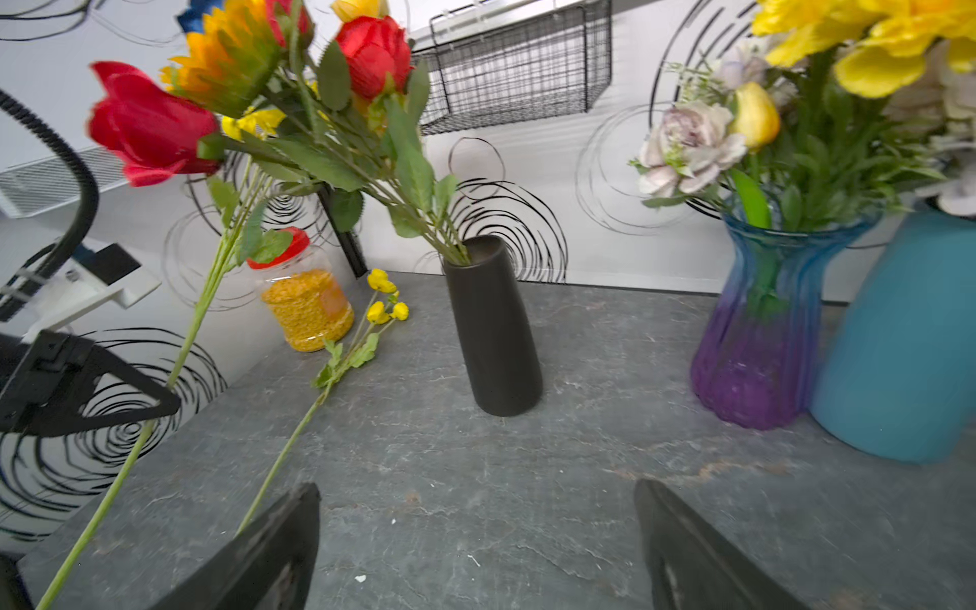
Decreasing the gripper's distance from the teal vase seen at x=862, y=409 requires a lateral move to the right.
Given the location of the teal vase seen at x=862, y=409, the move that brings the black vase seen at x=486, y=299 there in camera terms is 33.7 centimeters to the right, 9.3 centimeters down and 5.7 centimeters back.
